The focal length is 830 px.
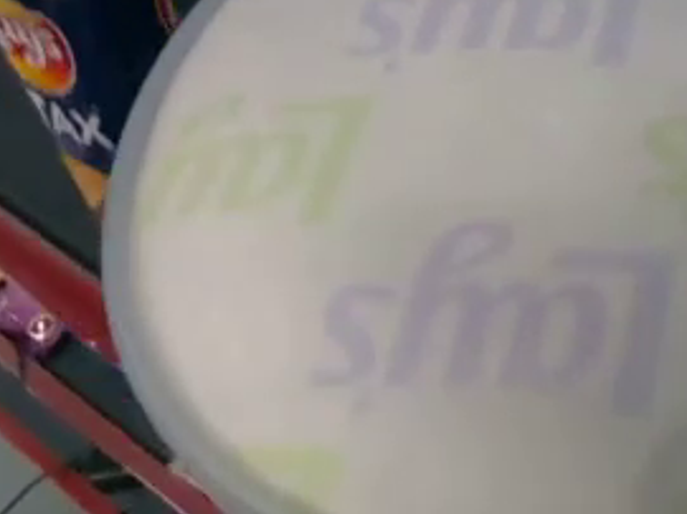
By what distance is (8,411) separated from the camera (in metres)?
1.397

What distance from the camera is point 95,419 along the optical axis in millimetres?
909

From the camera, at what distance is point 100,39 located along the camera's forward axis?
0.304 metres

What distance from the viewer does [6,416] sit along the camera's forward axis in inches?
55.30

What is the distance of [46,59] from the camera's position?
1.024 feet

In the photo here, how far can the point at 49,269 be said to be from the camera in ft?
1.600

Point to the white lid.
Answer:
[561, 257]
